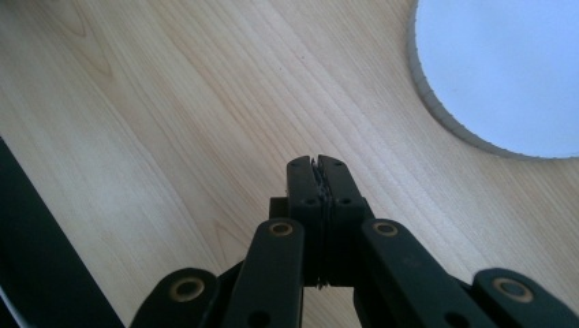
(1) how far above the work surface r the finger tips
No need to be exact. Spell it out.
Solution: Ten centimetres.
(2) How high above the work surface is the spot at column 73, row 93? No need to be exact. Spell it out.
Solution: Zero centimetres.
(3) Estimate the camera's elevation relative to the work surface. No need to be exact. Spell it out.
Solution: Twenty-one centimetres.
